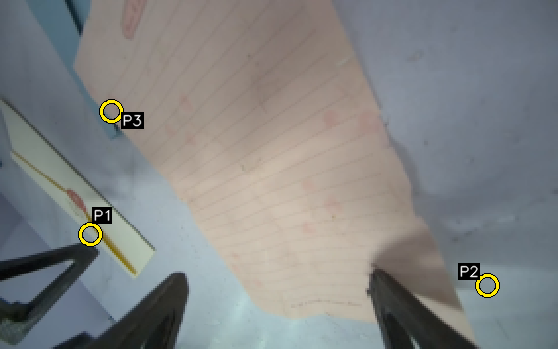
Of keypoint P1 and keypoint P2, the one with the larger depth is keypoint P1.
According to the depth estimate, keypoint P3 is 14 centimetres from the camera.
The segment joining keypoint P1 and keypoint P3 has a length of 23 centimetres.
